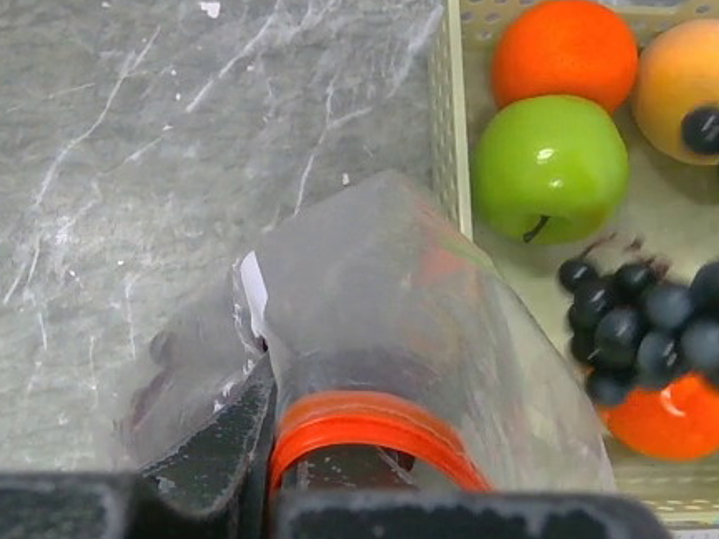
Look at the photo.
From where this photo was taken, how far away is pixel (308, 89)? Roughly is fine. 0.39 m
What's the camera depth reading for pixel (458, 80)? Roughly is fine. 0.32 m
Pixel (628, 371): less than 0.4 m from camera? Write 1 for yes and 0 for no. 1
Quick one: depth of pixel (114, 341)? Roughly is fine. 0.35 m
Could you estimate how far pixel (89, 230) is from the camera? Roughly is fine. 0.36 m
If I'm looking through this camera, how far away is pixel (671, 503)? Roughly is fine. 0.35 m
